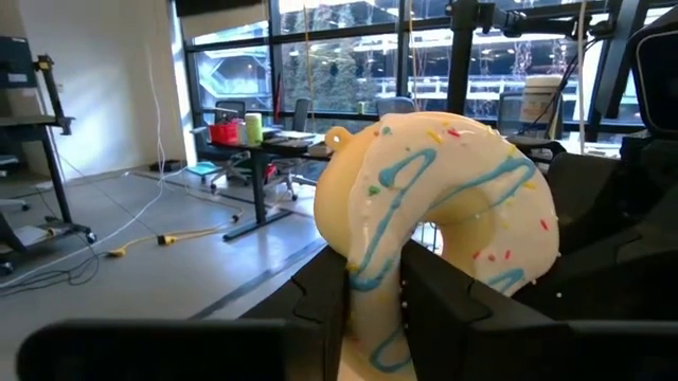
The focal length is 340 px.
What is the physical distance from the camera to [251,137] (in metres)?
2.546

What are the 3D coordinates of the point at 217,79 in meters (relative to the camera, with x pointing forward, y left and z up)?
(4.881, 1.778, 1.627)

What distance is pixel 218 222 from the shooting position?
337.0 centimetres

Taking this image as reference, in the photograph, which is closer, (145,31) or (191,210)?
(191,210)

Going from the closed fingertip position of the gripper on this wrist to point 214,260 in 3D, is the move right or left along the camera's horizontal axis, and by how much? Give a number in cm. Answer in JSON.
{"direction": "left", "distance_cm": 99.5}

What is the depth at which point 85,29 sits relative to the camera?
13.586 ft

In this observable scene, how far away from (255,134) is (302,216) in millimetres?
1235

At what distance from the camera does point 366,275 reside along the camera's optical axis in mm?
87

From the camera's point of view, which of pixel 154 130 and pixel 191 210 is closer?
pixel 191 210

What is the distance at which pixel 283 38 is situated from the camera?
4187mm

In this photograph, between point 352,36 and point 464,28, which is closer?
point 464,28

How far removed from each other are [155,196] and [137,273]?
6.363 feet

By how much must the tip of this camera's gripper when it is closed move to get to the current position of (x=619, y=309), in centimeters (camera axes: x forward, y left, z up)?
(0.5, -8.3, -2.0)

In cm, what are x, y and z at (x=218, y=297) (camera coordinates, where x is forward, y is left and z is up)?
(216.5, 78.1, -66.2)

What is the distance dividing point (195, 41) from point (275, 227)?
3278mm

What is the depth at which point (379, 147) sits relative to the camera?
0.093 metres

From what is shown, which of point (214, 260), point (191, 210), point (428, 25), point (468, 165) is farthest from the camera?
point (191, 210)

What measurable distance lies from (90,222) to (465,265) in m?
4.101

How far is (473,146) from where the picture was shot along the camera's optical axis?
0.320ft

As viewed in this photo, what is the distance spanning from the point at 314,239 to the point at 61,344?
3012 millimetres

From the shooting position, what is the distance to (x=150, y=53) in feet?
15.516

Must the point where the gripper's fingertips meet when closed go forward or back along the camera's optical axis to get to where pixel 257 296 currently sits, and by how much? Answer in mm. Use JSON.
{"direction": "forward", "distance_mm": 2072}

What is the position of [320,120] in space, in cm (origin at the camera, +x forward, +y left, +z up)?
(425.8, 26.8, 91.2)

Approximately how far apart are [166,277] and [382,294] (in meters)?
2.682

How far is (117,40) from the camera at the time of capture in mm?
4417

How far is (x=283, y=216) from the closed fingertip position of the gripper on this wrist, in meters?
3.472

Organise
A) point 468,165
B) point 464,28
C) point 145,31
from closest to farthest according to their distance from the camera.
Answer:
1. point 468,165
2. point 464,28
3. point 145,31
